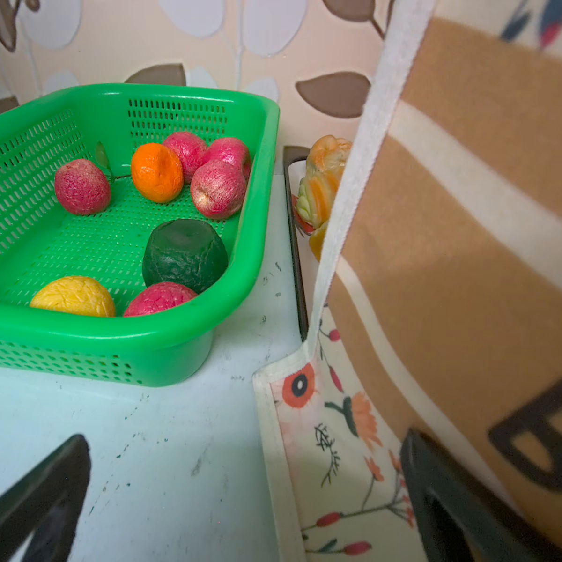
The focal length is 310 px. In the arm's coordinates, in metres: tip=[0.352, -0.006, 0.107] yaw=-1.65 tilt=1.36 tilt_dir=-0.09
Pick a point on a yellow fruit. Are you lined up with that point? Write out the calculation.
Yellow fruit: pixel (78, 295)
Spot straight below the gripper: (235, 546)
Gap right in the picture ≈ -0.102 m
Gap up in the picture ≈ 0.103 m
Picture right, in the arm's axes = (cos(yaw), sin(yaw)) = (cos(-1.65), sin(-1.65)) = (-0.079, -0.997)
Picture up, in the arm's axes = (-sin(yaw), cos(yaw)) = (0.997, -0.079)
Move = gap right * picture right + gap up * picture up = -0.102 * (-0.079, -0.997) + 0.103 * (0.997, -0.079) = (0.111, 0.094) m
New position = tip + move = (0.352, -0.006) + (0.111, 0.094) = (0.463, 0.088) m
Distance to move = sqrt(0.111^2 + 0.094^2) = 0.145 m
Lined up (within 0.02 m)? 0.145 >= 0.02, so no
